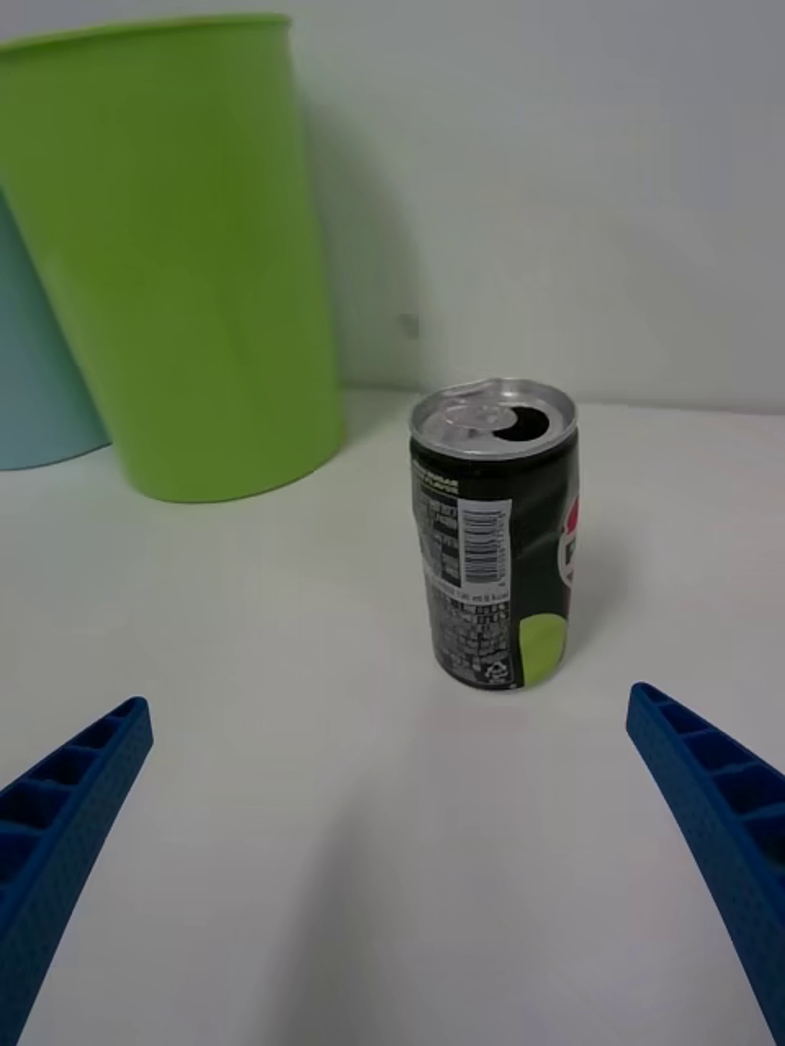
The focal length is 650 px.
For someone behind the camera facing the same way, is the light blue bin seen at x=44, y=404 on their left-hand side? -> Yes.
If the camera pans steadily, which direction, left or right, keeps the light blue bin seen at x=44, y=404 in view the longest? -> Left.
